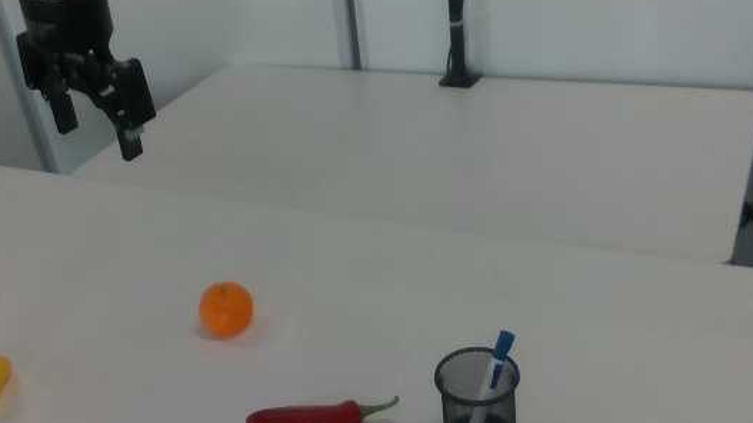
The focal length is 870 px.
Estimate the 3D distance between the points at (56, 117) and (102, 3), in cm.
15.3
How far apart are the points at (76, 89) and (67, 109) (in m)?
0.061
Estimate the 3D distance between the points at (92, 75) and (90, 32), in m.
0.043
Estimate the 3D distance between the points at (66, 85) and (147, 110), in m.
0.090
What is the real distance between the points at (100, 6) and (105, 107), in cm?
9.2
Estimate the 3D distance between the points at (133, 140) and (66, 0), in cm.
14.0
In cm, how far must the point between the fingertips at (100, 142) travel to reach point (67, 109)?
5.0
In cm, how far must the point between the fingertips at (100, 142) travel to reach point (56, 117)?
5.1
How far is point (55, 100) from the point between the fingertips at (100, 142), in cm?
6.0
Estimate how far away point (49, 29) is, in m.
0.756
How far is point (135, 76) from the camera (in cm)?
78.6
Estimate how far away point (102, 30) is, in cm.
77.8
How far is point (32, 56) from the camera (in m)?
0.835
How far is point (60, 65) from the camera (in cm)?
80.9
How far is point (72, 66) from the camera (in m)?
0.806
